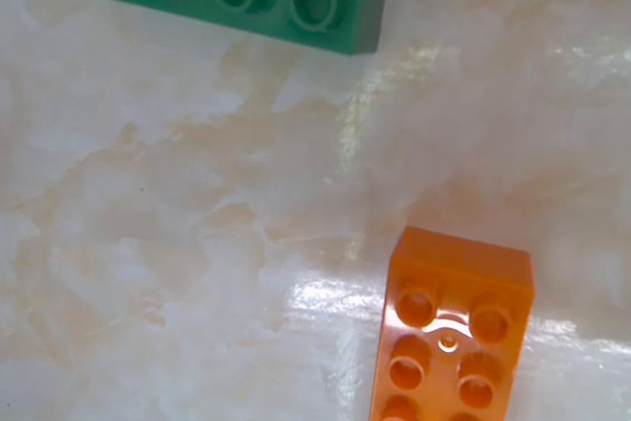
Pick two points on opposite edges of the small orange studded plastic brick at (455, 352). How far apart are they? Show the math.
True span ≈ 3.1 cm
Endpoints: (381, 336), (516, 365)
Span in pixels = √((516 - 381)² + (365 - 336)²) = 138 px
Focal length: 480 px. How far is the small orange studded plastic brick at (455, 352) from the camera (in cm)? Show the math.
Depth = focal length × true span / span in pixels = 480 × 3.1 / 138 = 10.8 cm
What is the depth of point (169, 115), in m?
0.129
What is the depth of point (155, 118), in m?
0.130
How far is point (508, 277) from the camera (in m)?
0.103
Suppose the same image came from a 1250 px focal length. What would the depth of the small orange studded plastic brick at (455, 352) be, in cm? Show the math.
Depth = focal length × true span / span in pixels = 1250 × 3.1 / 138 = 28.1 cm
